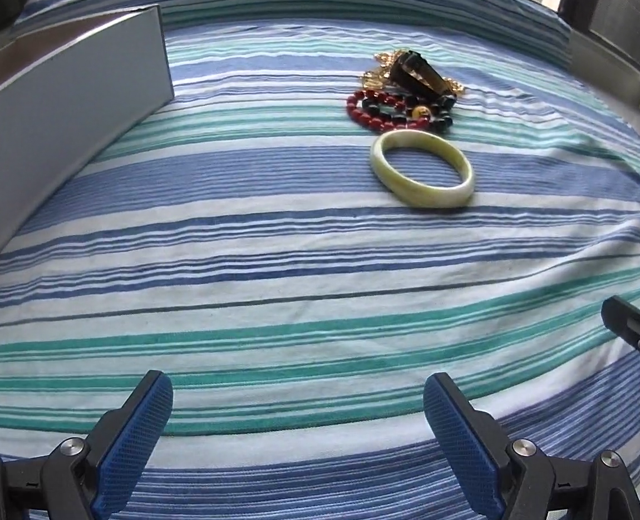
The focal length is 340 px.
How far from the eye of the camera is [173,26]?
1.473 ft

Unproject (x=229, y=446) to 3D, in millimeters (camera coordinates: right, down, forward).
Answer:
(-36, 74, 119)

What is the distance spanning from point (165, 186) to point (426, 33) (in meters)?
0.525

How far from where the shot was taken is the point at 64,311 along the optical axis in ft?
0.479

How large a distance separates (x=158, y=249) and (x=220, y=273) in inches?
1.63

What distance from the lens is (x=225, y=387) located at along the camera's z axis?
0.440 ft

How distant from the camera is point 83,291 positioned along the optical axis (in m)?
0.154

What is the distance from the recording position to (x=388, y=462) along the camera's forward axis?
0.392 ft

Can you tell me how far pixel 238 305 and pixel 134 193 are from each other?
0.114 metres

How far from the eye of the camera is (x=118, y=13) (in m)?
0.200

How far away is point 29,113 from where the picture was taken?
0.150 meters

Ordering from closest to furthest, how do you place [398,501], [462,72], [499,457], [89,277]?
[499,457]
[398,501]
[89,277]
[462,72]

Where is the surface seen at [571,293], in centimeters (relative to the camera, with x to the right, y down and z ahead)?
(16.4, 1.9, 17.9)

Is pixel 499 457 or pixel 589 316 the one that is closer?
pixel 499 457

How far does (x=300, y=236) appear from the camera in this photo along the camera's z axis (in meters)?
0.187

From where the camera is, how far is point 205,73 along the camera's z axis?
31.7cm

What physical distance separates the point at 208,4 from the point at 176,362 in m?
0.578

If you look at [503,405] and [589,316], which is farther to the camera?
[589,316]

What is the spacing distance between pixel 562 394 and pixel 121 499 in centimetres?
19.6

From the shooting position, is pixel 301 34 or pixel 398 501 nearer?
pixel 398 501

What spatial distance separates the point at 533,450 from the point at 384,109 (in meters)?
0.283

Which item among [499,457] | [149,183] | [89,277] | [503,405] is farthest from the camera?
[149,183]

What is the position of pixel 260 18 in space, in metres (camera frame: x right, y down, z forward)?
(-0.089, -0.401, 0.459)
